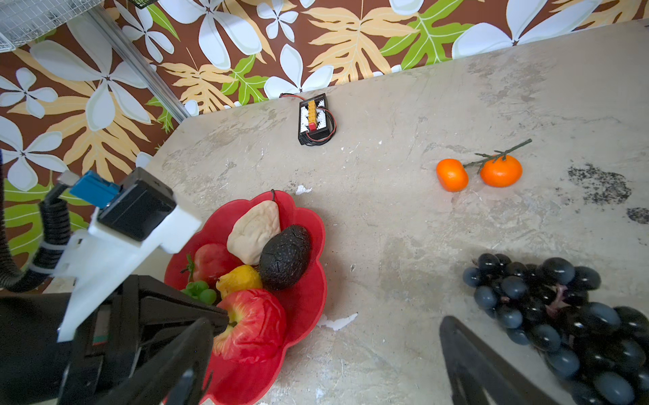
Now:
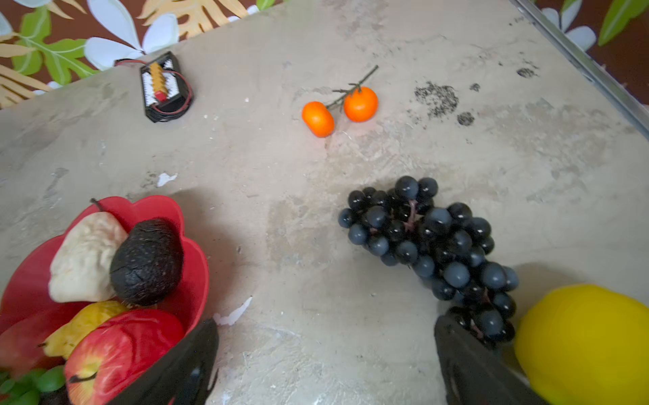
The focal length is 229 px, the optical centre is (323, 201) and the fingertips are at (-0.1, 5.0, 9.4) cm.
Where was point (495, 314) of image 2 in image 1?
out of view
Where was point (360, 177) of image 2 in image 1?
[488, 241]
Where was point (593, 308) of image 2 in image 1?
out of view
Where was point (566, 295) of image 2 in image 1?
out of view
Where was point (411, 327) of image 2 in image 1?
out of view
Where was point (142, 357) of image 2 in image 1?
[263, 335]
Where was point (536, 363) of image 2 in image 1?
out of view
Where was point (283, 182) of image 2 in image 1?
[403, 222]
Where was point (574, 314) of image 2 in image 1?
out of view
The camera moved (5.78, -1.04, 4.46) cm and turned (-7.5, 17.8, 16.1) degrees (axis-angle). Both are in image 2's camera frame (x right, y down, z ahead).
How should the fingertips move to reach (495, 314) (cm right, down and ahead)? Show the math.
Same point in image 1: out of view, so can't triangulate
Depth by eye: about 16.4 cm
Right of the camera: about 12.4 cm
Down from the camera: about 7.6 cm
From the fingertips = (right, down, depth) - fingertips = (12.4, 7.6, 16.4) - (-0.1, 5.0, 9.4) = (12.5, 2.6, 7.0) cm
Between the fingers? no
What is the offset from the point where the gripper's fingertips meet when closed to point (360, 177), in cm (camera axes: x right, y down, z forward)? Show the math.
Same point in image 1: (488, 241)
Lens distortion: small
Without the rotation = (488, 241) rotated by (7.5, -17.8, -16.1) degrees = (398, 176)
Shift in x = 398 - 360 = 38 px
Pixels from centre = 398 - 323 = 75 px
Depth = (focal length * move right - pixels from centre * move ahead) / shift = (229 * 5.78 - 75 * 4.46) / 38 = (1323.62 - 334.5) / 38 = 989.12 / 38 = 26.0 cm
Right of the camera: about 4.2 cm
Down from the camera: about -2.5 cm
From the fingertips = (right, down, depth) - fingertips = (4.2, -2.5, 26.0) - (-0.1, 5.0, 9.4) = (4.3, -7.5, 16.6) cm
Between the fingers? no
